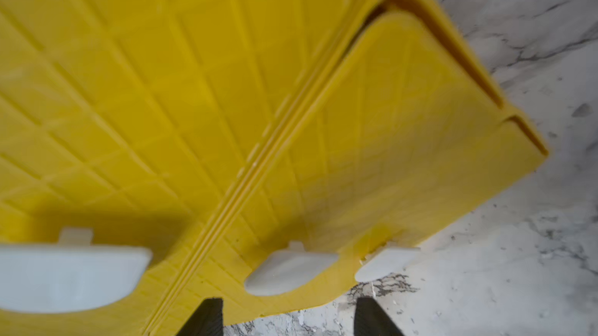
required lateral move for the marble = Right.
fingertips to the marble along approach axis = 1.2 inches.
